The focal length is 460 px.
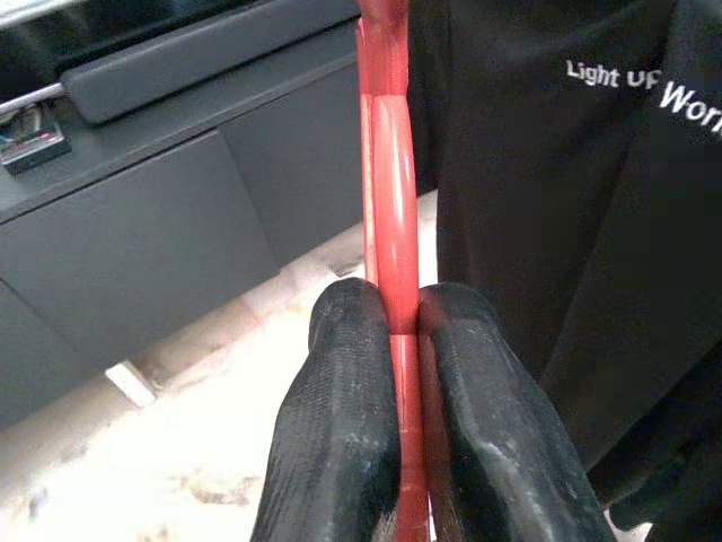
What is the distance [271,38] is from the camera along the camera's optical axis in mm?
850

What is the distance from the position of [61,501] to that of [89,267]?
50.5 centimetres

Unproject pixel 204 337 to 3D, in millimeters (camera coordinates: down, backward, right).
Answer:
(165, -1111, -400)

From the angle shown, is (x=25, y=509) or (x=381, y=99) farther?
(x=25, y=509)

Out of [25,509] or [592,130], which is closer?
[592,130]

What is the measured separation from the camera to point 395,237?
96 millimetres

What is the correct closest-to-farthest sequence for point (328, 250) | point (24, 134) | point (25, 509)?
point (24, 134), point (25, 509), point (328, 250)

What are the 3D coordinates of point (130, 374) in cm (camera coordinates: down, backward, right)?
(21.7, -93.7, -49.4)

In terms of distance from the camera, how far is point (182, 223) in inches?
29.66

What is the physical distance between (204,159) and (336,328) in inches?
28.40

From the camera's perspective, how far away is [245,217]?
0.818 m

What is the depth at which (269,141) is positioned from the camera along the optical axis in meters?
0.770

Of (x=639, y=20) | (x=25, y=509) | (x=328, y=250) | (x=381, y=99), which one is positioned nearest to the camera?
(x=381, y=99)

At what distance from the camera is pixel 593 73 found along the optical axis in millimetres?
237

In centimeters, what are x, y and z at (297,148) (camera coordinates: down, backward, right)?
(-21.5, -80.7, -12.6)

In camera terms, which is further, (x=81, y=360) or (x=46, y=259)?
(x=81, y=360)

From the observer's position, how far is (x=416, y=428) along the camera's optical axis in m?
0.084

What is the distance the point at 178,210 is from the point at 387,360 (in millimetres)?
750

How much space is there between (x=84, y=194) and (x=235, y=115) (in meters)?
0.251

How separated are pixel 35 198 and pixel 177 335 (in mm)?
573

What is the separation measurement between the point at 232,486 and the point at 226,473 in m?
0.029

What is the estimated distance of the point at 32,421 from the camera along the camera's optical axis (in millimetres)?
1014

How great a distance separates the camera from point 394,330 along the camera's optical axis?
93mm
